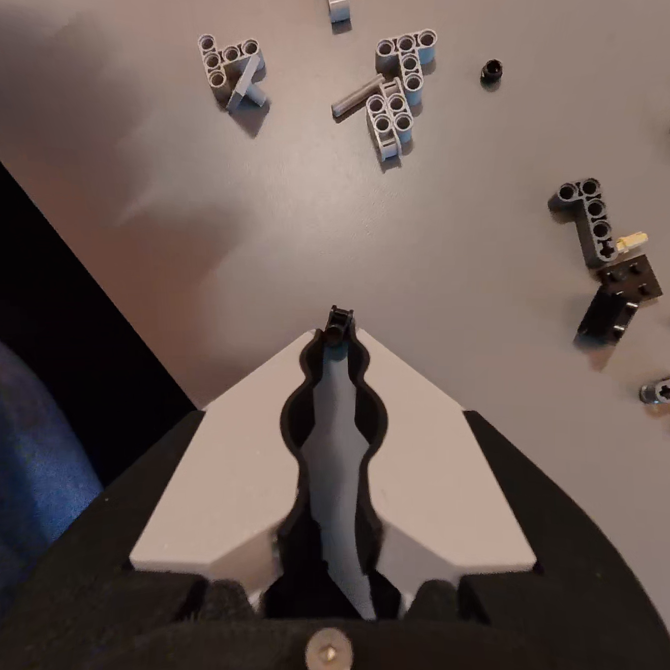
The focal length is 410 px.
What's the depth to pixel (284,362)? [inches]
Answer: 4.3 in
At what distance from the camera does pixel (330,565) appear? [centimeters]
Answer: 14.2 cm
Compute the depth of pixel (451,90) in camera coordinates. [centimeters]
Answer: 17.0 cm
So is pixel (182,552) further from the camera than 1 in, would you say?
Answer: Yes
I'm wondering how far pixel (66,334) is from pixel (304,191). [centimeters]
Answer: 16.7 cm
